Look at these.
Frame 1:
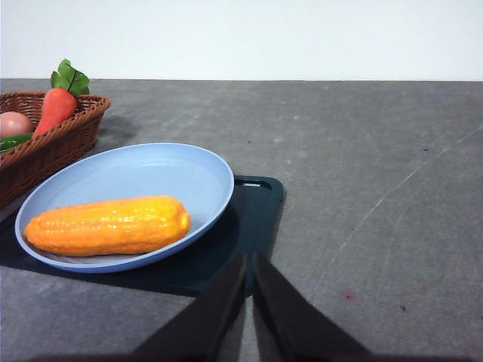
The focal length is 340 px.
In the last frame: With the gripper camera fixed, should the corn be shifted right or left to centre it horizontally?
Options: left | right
right
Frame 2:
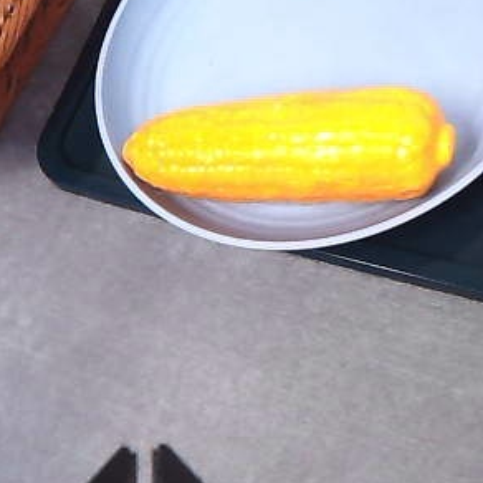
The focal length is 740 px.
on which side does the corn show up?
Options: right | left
right
